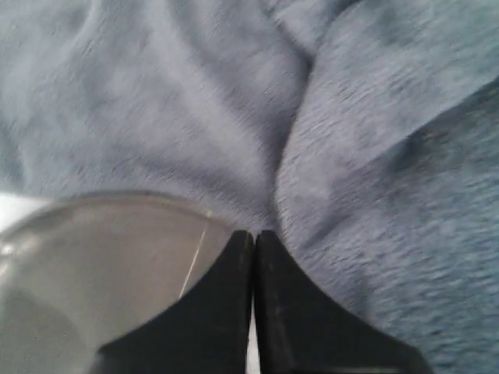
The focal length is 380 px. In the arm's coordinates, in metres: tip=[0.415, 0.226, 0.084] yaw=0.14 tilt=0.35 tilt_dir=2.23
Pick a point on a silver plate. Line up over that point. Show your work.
Silver plate: pixel (92, 266)
Spot straight below the gripper: (277, 225)
Error right in the image ≈ -0.108 m
Error up in the image ≈ -0.030 m
Image right, in the arm's axes = (cos(yaw), sin(yaw)) = (cos(0.14), sin(0.14)) = (0.990, 0.140)
Image up, in the arm's axes = (-sin(yaw), cos(yaw)) = (-0.140, 0.990)
Move = error right * image right + error up * image up = -0.108 * (0.990, 0.140) + (-0.030) * (-0.140, 0.990) = (-0.103, -0.045) m
New position = tip + move = (0.415, 0.226) + (-0.103, -0.045) = (0.312, 0.181) m
Length of the move = sqrt((-0.103)^2 + (-0.045)^2) = 0.112 m
Lined up before the move (within 0.02 m)? 0.112 >= 0.02, so no
